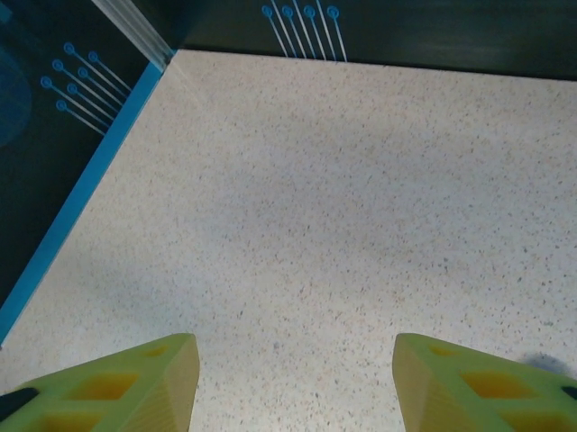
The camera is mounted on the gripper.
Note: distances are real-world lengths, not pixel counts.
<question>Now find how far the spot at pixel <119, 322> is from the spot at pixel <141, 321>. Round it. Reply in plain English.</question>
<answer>About 4 centimetres, straight-line.</answer>
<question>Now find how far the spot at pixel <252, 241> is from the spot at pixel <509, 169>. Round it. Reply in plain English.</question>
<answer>About 33 centimetres, straight-line.</answer>
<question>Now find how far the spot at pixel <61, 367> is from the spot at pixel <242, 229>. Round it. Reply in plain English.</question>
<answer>About 35 centimetres, straight-line.</answer>
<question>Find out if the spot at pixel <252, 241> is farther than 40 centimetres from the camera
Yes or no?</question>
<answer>Yes.</answer>
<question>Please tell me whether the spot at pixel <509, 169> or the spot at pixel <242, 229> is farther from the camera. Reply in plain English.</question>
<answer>It would be the spot at pixel <242, 229>.</answer>
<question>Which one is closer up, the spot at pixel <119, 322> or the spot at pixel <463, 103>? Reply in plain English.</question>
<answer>The closer one is the spot at pixel <463, 103>.</answer>
